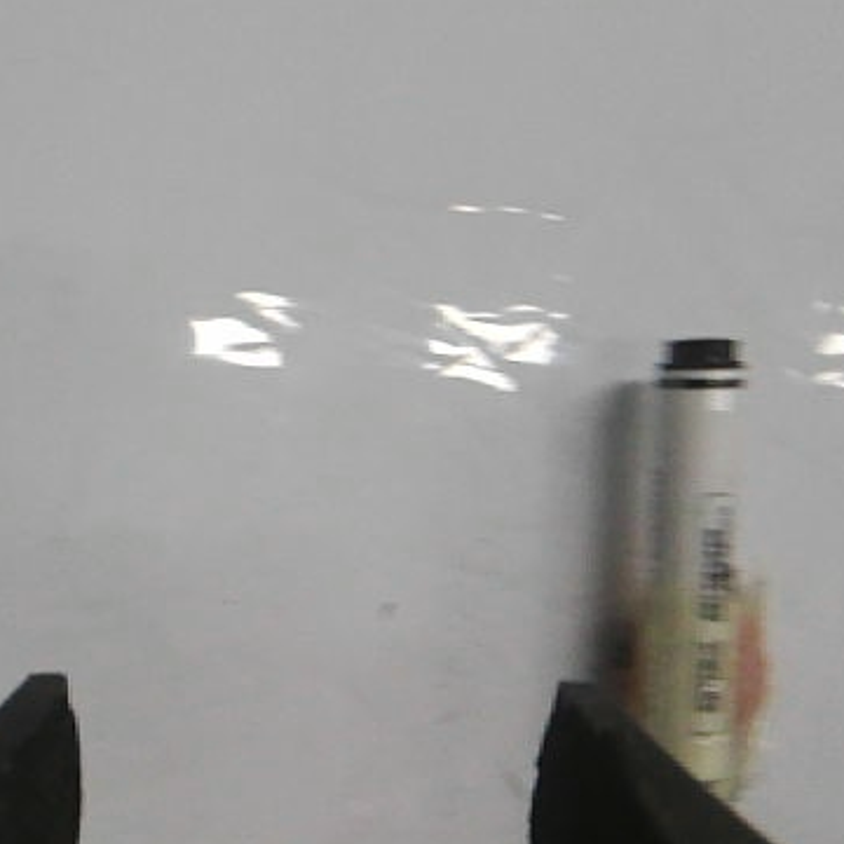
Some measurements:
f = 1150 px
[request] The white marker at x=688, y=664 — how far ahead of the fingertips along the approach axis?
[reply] The white marker at x=688, y=664 is 9.6 cm ahead.
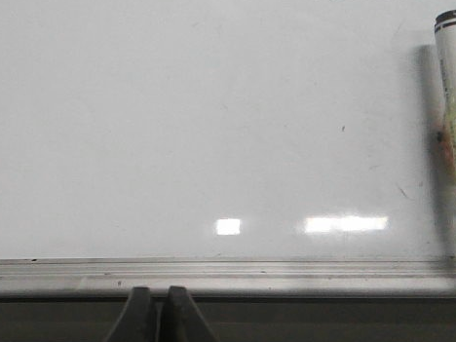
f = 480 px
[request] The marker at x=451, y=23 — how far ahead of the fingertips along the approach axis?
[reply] The marker at x=451, y=23 is 17.4 cm ahead.
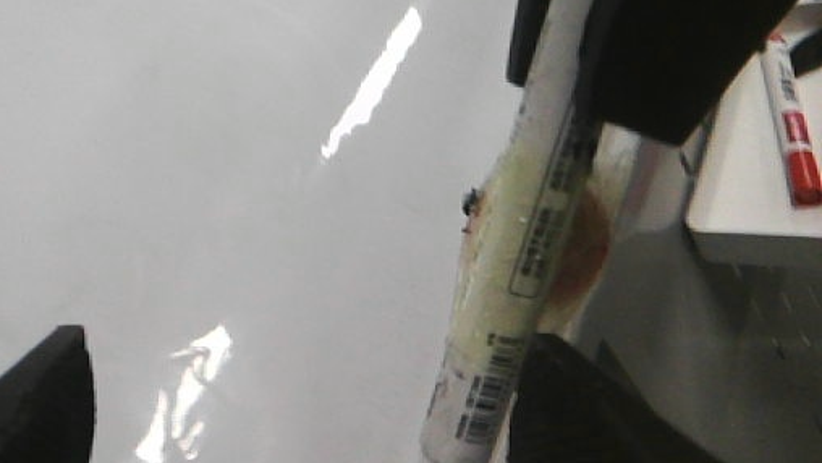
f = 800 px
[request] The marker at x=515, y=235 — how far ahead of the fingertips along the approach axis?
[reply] The marker at x=515, y=235 is 3.5 cm ahead.
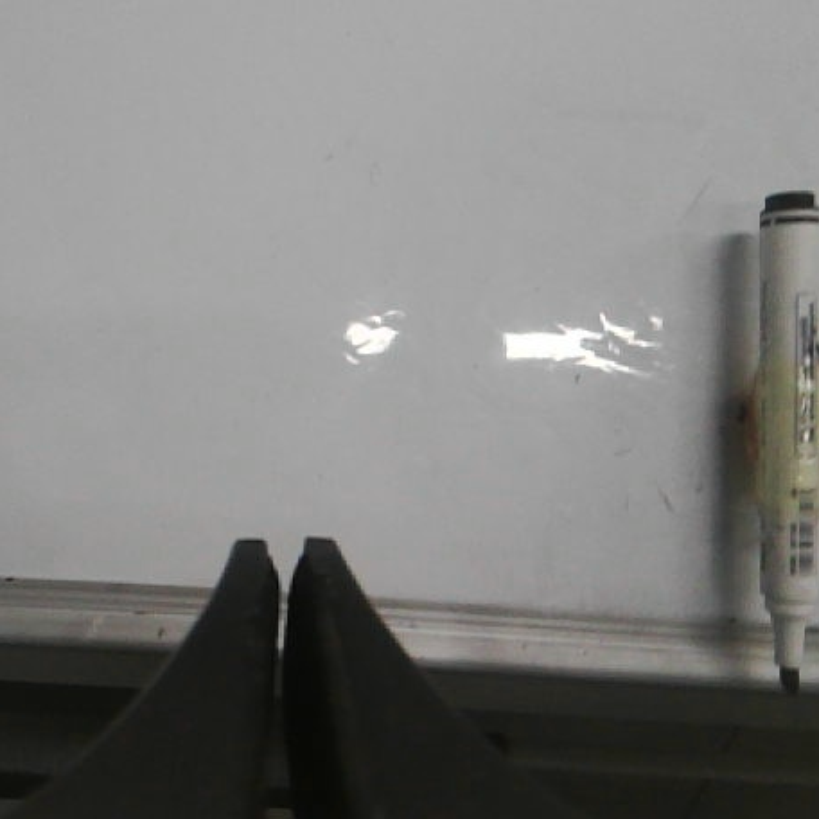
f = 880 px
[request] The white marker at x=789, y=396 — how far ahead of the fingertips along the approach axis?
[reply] The white marker at x=789, y=396 is 13.8 cm ahead.
